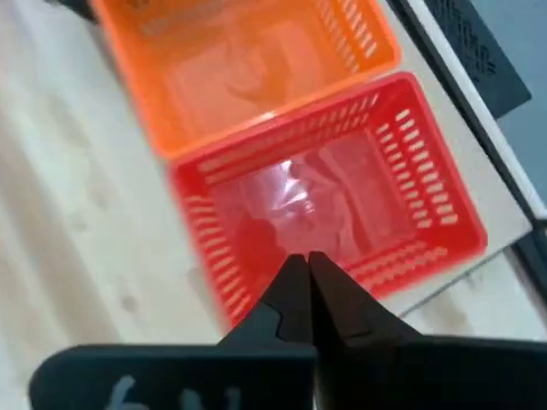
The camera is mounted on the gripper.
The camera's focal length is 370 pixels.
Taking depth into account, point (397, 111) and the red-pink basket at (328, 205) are 0.08 metres apart.
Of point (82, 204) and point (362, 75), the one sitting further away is point (82, 204).
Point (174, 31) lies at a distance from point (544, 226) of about 0.32 metres.
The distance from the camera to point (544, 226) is 0.28 metres.
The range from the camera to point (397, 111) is 0.24 metres.
